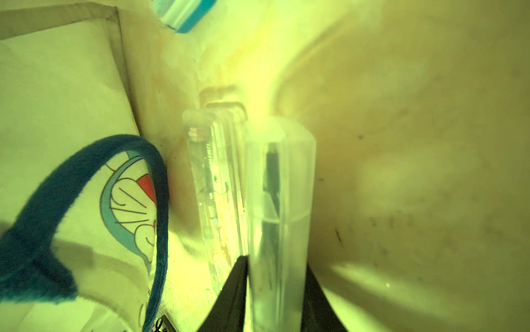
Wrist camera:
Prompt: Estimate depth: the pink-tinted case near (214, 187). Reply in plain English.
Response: It's 4.8 in away.

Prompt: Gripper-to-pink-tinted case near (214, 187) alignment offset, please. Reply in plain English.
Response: It needs 1.3 in left and 0.8 in up.

